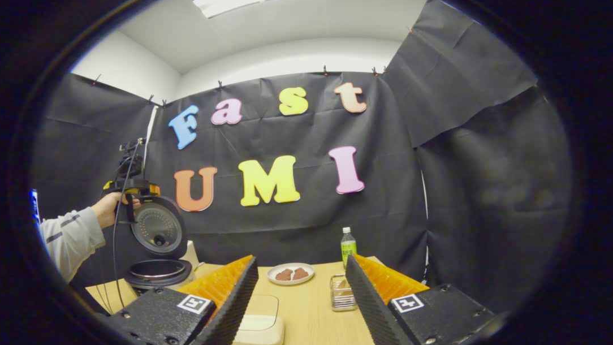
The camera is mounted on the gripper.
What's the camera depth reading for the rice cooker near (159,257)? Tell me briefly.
41.1 centimetres.
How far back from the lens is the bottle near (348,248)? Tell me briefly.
That's 65.7 centimetres.
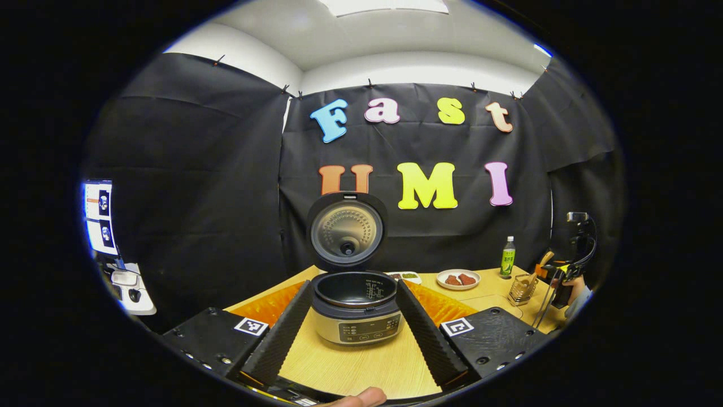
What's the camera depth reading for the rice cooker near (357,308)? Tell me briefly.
28.9 centimetres.
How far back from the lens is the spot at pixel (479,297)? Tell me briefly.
That's 44.1 centimetres.
